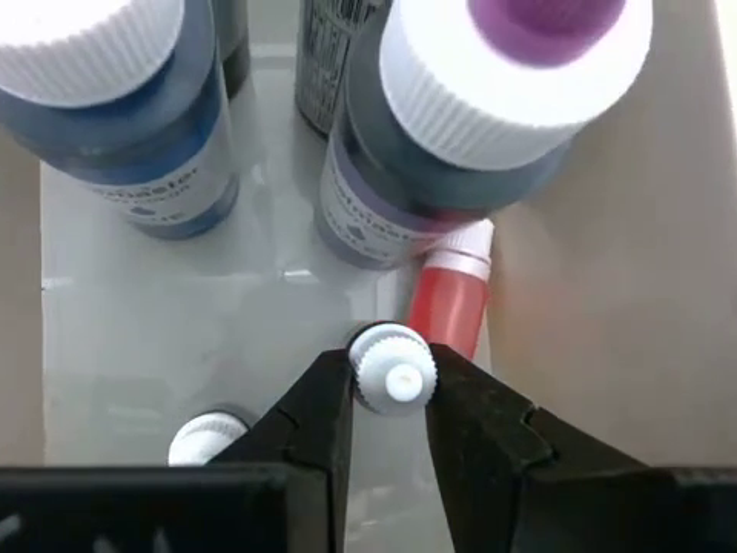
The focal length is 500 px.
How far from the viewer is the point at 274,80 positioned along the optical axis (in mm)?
148

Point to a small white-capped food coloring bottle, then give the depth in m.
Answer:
(390, 374), 0.085 m

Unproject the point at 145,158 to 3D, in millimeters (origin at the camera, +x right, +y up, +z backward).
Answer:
(-32, 17, -70)

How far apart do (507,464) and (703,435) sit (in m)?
0.040

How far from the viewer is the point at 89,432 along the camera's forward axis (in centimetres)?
12.7

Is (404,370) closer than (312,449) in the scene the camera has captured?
No

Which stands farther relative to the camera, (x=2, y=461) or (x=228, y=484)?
(x=2, y=461)

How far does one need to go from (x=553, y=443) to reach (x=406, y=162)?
41mm

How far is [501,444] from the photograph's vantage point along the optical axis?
6.6cm

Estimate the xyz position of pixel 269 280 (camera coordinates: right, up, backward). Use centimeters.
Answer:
(-2.9, -0.1, -14.2)

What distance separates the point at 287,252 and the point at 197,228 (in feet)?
0.092

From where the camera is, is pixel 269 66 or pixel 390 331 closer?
pixel 390 331

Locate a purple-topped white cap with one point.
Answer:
(505, 63)

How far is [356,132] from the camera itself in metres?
0.073

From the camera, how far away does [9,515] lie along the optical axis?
0.113ft

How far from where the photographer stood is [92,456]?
12.7 centimetres

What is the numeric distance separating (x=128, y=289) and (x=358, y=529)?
0.093 m

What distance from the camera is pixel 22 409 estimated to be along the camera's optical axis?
0.391 feet

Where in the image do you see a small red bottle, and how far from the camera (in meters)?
(449, 301), 0.126 meters

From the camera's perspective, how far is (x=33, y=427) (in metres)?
0.122
